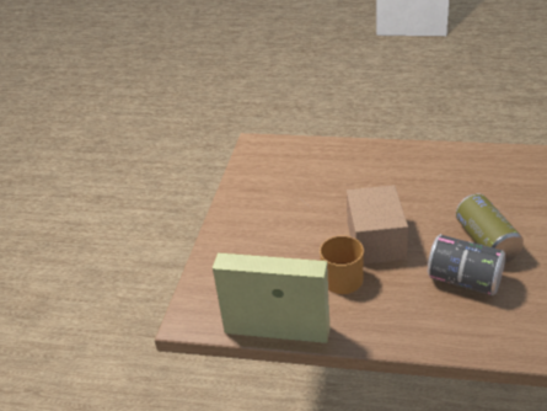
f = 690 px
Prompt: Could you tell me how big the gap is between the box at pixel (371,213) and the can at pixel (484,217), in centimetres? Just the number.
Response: 10.2

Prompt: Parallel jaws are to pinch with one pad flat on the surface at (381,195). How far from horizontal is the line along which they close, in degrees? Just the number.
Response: 90

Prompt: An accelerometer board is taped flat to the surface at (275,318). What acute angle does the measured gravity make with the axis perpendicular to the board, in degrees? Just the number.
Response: 90

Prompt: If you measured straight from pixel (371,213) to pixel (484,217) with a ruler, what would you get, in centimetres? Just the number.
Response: 19.3

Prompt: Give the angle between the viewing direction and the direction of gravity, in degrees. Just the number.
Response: 51

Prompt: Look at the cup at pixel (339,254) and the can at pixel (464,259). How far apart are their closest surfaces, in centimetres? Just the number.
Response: 10.5

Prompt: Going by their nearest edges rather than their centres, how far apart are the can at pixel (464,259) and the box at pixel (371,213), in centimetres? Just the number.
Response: 4.9

